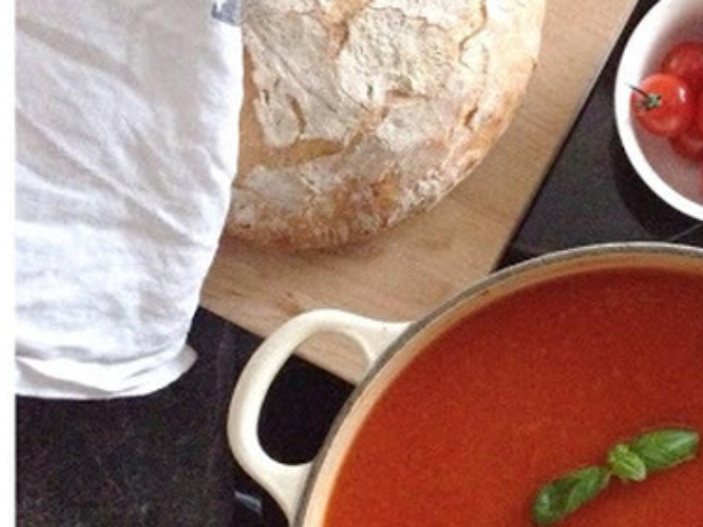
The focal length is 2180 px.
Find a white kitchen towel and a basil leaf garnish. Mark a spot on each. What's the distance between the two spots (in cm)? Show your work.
White kitchen towel: pixel (122, 68), depth ≈ 87.9 cm
Basil leaf garnish: pixel (614, 466), depth ≈ 88.7 cm
Gap in the image plane ≈ 25.5 cm
Depth gap = 88.7 − 87.9 = 0.8 cm
Straight-line distance = √(gap in the image plane² + depth gap²) = √(25.5² + 0.8²) = 25.5 cm
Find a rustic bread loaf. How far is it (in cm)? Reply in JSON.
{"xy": [380, 10], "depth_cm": 89.3}
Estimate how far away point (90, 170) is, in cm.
88.9
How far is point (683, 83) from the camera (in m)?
0.986
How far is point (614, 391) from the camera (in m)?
0.900
